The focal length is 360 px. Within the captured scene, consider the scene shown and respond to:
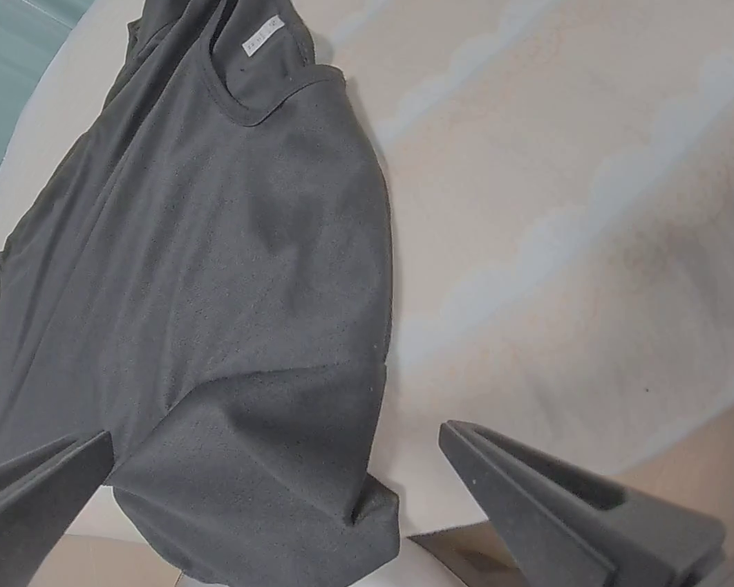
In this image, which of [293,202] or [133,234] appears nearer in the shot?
[293,202]

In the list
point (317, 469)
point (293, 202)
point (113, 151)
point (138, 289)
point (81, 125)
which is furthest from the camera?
point (81, 125)

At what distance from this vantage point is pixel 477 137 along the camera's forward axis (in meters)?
0.124

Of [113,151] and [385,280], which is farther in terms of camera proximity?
[113,151]

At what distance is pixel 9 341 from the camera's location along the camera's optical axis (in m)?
0.275

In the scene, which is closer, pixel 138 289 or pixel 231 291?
pixel 231 291

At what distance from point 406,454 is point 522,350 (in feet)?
0.163

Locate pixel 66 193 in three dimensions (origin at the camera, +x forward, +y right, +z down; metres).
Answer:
(0.291, -0.326, -0.107)

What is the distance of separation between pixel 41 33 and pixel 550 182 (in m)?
1.925

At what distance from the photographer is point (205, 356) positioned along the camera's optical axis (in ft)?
0.487

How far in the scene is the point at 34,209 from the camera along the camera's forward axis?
322mm

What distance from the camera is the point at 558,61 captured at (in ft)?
0.374

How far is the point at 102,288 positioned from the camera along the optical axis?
20.4 cm

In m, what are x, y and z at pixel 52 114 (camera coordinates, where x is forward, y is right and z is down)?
(0.469, -0.603, -0.353)

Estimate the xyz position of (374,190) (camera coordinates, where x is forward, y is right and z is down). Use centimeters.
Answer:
(13.4, 0.4, -3.8)

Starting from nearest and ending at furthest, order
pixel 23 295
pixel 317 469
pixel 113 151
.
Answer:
1. pixel 317 469
2. pixel 113 151
3. pixel 23 295

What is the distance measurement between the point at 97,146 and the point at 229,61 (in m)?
0.180

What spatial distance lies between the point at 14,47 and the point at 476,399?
201.2cm

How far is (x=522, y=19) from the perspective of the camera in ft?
0.398

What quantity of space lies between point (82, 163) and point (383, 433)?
36.8cm

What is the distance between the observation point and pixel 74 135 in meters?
0.340

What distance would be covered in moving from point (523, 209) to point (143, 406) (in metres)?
0.189

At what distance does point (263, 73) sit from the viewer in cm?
17.7
